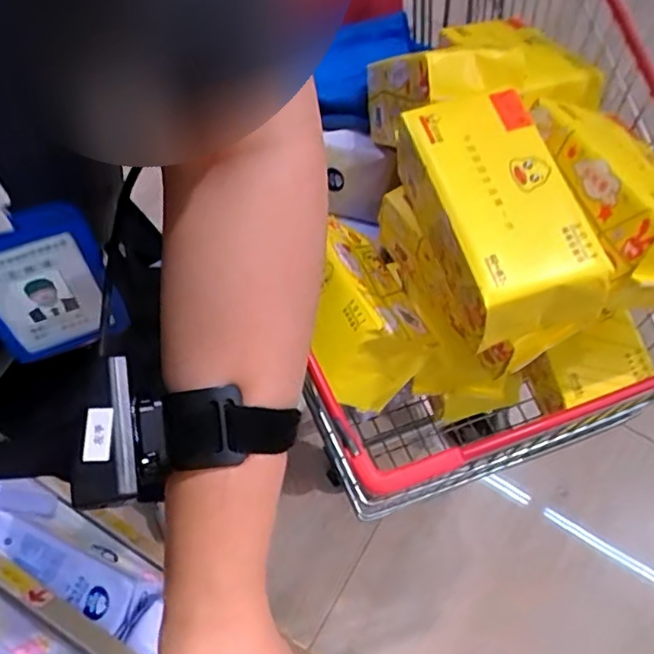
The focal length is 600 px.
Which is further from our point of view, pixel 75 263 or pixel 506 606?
pixel 506 606

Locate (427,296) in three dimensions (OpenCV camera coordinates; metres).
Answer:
(0.112, -0.035, 0.675)

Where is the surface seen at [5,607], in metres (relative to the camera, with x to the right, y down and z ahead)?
(-0.436, 0.380, 0.820)

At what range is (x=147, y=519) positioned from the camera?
1.257 m

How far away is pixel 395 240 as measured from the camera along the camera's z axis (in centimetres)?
66.2

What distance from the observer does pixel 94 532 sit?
1097mm

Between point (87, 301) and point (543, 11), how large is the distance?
0.674 m

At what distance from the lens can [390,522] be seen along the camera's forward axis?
132.9 centimetres

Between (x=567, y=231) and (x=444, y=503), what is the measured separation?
37.07 inches

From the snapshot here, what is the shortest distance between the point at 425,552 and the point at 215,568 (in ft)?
3.727

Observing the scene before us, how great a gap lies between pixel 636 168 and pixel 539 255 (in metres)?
0.198

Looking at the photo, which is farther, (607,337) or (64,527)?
(64,527)

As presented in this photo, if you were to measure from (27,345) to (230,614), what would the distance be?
19.6 centimetres

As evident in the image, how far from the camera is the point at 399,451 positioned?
808 millimetres

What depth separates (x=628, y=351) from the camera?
64.9 cm

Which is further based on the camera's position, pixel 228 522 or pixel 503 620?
pixel 503 620

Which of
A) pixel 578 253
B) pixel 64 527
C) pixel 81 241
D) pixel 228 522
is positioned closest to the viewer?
pixel 228 522

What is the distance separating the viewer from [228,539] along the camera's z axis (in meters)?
0.267

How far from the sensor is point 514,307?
1.531 feet

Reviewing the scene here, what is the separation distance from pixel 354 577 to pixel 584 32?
112.3cm

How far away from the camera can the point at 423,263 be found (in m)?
0.628

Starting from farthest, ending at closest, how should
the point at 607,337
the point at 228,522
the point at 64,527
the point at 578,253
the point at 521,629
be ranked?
the point at 521,629 > the point at 64,527 > the point at 607,337 > the point at 578,253 > the point at 228,522

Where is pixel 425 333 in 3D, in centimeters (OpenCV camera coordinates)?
(10.4, 0.7, 63.7)
